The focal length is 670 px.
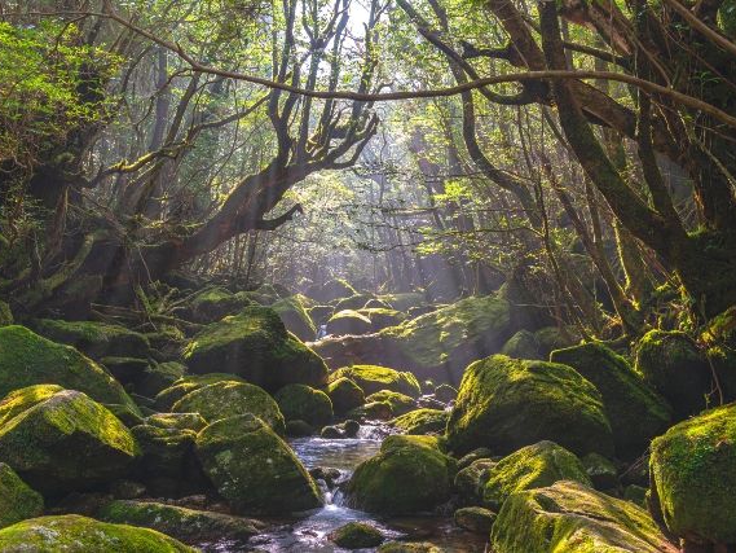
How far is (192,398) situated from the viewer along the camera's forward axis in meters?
11.5

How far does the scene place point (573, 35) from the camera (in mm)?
13855

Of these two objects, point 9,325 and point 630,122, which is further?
point 9,325

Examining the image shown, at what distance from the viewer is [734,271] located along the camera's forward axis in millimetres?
7250

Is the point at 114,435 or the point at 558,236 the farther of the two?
the point at 558,236

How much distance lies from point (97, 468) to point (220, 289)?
52.2ft

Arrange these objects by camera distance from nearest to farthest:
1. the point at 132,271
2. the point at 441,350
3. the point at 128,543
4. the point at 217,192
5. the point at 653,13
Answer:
the point at 128,543
the point at 653,13
the point at 132,271
the point at 441,350
the point at 217,192

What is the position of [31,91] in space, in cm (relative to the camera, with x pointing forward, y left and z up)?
(1125, 571, 314)

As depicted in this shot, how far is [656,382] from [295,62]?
11.9 metres

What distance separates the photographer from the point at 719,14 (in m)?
7.43

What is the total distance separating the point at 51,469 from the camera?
24.1 feet

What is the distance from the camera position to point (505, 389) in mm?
10060

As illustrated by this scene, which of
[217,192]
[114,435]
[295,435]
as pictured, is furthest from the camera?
[217,192]

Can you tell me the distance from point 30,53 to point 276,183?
860 cm

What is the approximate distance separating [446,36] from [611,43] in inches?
179

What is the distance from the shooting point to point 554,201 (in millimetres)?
17965

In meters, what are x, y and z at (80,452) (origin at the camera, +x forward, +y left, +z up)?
(7.59, 3.28, -2.01)

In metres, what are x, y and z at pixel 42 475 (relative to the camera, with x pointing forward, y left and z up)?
(7.33, 3.60, -2.20)

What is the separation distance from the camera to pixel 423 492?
8.84m

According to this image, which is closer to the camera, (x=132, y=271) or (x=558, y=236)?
(x=558, y=236)

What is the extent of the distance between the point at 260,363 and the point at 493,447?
6639mm

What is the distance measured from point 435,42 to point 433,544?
6102mm

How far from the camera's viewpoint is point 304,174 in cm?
1906
